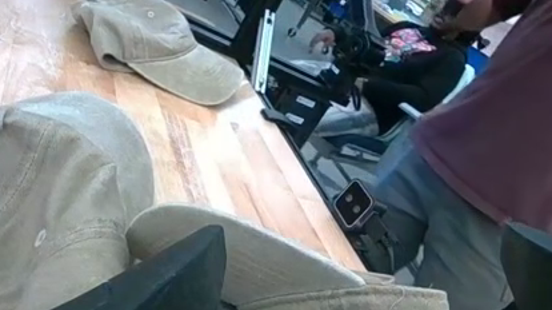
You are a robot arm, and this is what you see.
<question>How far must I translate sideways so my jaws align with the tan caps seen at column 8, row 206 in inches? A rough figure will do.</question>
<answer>7 inches to the left</answer>
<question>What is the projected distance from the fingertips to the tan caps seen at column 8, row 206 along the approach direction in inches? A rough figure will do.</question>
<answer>4 inches</answer>
